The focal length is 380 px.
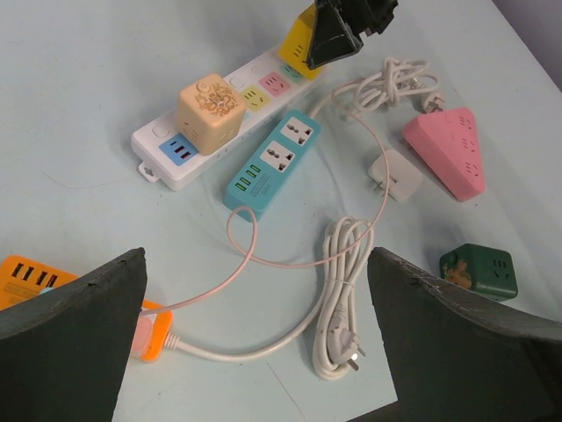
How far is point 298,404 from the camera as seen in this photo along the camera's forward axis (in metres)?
0.368

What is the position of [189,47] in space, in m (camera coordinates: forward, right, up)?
(0.533, -0.132, 0.235)

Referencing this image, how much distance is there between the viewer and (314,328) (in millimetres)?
406

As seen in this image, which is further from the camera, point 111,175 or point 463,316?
point 111,175

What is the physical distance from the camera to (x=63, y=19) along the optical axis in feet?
1.620

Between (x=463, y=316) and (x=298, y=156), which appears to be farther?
(x=298, y=156)

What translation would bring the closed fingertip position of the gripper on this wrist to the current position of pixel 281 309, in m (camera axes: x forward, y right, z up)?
(0.255, 0.010, -0.085)

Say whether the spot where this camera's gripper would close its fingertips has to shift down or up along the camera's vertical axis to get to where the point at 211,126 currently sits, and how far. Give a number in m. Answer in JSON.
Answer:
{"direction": "up", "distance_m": 0.104}

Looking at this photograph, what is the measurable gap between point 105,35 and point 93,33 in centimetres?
1.6

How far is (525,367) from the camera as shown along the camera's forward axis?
0.064 m

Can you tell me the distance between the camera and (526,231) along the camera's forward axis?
1.806 feet

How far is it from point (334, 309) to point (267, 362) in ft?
0.284

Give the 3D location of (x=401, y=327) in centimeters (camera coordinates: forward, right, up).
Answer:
(11.6, 3.6, -3.5)

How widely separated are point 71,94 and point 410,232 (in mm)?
459

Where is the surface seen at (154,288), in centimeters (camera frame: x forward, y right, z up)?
(37.7, -12.9, -7.9)

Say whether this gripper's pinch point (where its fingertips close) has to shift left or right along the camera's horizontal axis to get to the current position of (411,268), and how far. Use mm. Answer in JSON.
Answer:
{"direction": "right", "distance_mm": 50}

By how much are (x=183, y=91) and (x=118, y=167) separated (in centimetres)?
11.9

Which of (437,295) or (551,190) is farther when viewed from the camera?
(551,190)

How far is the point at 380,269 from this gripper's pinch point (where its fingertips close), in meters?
0.047

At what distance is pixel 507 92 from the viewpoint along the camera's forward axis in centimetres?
68.5

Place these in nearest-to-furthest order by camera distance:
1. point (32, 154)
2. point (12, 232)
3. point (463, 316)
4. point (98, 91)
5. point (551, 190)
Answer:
point (463, 316) < point (12, 232) < point (32, 154) < point (98, 91) < point (551, 190)

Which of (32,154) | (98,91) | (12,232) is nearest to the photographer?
(12,232)

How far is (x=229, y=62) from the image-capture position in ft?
1.771

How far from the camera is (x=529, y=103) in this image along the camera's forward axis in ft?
2.259

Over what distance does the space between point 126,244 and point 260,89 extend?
259mm

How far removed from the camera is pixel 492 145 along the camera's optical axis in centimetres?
61.3
